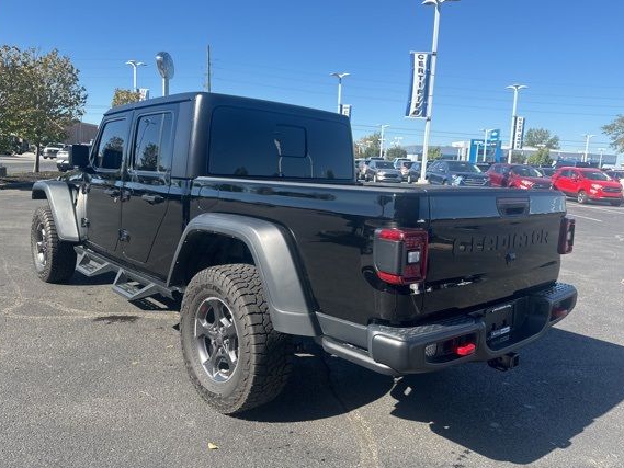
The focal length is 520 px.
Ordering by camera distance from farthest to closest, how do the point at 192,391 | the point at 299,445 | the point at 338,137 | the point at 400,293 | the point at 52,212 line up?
the point at 52,212 → the point at 338,137 → the point at 192,391 → the point at 299,445 → the point at 400,293

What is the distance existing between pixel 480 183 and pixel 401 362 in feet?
70.3

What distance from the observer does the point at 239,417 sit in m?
3.20

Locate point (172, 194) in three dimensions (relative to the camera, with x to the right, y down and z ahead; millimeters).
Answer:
(-1032, -293, 3810)

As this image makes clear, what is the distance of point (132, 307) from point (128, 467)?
111 inches

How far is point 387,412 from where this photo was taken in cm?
341

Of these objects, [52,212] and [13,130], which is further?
[13,130]

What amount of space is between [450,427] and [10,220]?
33.8 feet

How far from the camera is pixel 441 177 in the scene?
2568 cm

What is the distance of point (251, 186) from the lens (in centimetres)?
320

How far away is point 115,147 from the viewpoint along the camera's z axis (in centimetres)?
478

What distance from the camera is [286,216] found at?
116 inches

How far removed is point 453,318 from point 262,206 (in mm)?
1254

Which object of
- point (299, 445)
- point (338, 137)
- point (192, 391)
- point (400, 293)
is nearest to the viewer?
point (400, 293)

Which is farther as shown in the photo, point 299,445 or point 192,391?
point 192,391

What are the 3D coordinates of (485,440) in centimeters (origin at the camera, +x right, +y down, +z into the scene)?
(103, 123, 312)

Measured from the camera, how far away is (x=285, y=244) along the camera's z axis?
2890mm

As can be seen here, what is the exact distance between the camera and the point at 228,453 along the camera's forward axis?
9.28ft

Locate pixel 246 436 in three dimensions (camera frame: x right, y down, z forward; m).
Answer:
(-0.38, 1.17, 3.00)

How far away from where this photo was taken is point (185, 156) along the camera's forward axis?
3.74 meters

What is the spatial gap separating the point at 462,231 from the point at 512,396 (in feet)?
5.50

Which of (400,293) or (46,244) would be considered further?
(46,244)

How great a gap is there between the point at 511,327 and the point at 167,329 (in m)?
2.97
